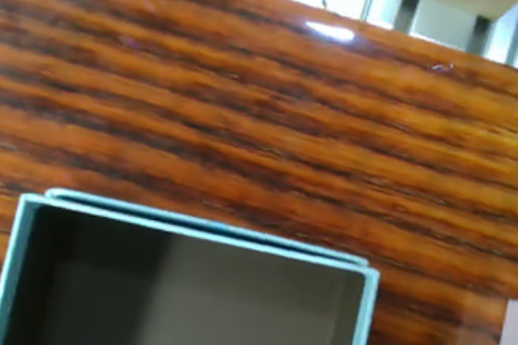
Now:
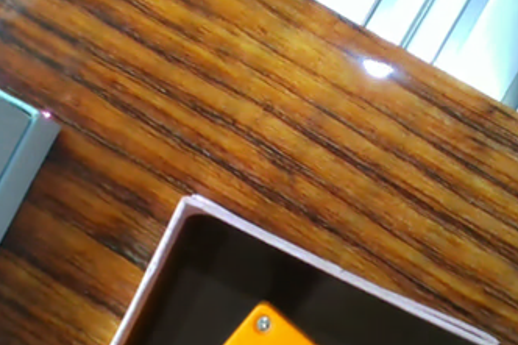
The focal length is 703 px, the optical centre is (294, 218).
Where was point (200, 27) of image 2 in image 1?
[461, 133]
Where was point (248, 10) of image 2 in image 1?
[504, 106]
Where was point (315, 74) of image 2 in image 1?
out of view
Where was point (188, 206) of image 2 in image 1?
out of view
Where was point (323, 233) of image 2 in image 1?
out of view
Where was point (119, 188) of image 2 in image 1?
[425, 305]
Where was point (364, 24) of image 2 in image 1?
out of view
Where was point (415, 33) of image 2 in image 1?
out of view
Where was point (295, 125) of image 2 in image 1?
out of view
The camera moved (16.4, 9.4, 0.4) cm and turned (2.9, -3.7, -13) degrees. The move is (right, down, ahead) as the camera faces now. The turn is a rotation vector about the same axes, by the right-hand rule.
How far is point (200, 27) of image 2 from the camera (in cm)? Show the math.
Match in image 1: (461, 133)
Lens distortion: small
With the camera's turn undone = (461, 133) rotated by (-2.9, 3.7, 13) degrees = (520, 213)
Shift in x = 520 - 200 = 320 px
Pixels from centre = 520 - 294 = 226 px
Depth = (focal length × move right - pixels from centre × move ahead) / shift = (703 × 16.4 - 226 × 0.4) / 320 = (11529.2 - 90.4) / 320 = 11438.8 / 320 = 35.7 cm
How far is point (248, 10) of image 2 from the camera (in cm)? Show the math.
Match in image 1: (504, 106)
Lens distortion: small
With the camera's turn undone = (504, 106) rotated by (-2.9, 3.7, 13) degrees = (569, 196)
Shift in x = 569 - 248 = 321 px
Pixels from centre = 569 - 294 = 275 px
Depth = (focal length × move right - pixels from centre × move ahead) / shift = (703 × 16.4 - 275 × 0.4) / 321 = (11529.2 - 110) / 321 = 11419.2 / 321 = 35.6 cm
